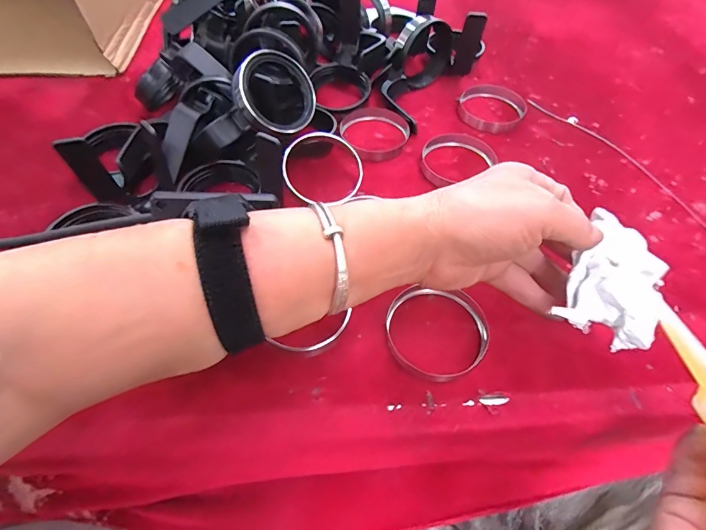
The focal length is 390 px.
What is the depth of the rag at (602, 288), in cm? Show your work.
Endpoints: (634, 229), (586, 333)
Actual span ≈ 6.6 cm
Apparent span = √((634 - 586)² + (333 - 229)²) = 115 px
Depth = focal length · actual span / apparent span = 390 · 6.6 / 115 = 22.4 cm
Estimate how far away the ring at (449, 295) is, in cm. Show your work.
Endpoints: (385, 334), (489, 334)
Actual span ≈ 7.4 cm
Apparent span = 489 - 385 = 104 px
Depth = focal length · actual span / apparent span = 390 · 7.4 / 104 = 27.8 cm
